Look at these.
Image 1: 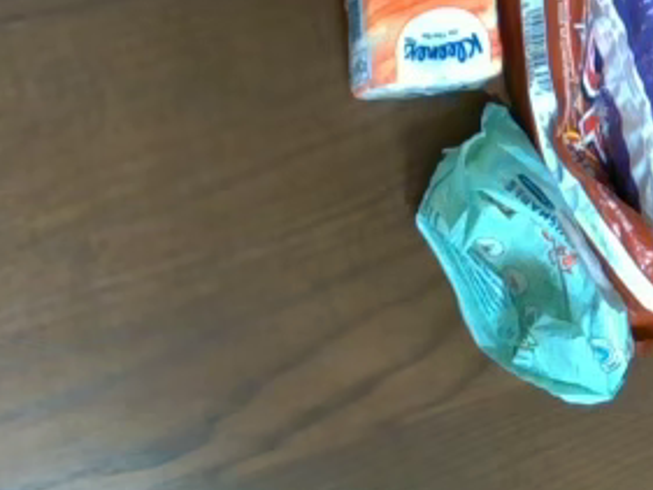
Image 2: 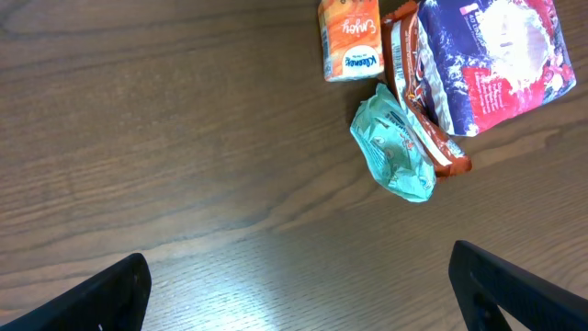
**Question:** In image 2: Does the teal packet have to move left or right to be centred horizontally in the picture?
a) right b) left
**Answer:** b) left

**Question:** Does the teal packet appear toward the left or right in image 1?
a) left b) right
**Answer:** b) right

